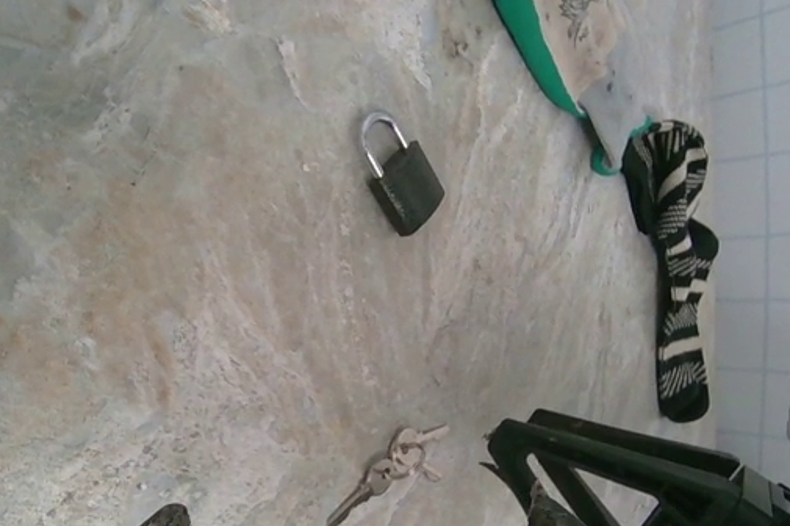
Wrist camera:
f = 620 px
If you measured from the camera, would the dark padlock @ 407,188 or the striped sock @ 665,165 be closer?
The dark padlock
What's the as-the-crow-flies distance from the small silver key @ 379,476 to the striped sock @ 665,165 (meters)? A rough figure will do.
Approx. 0.33 m
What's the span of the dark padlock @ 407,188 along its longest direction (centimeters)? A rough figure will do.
Approx. 5 cm
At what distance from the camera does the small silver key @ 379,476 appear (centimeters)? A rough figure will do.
Approx. 26 cm
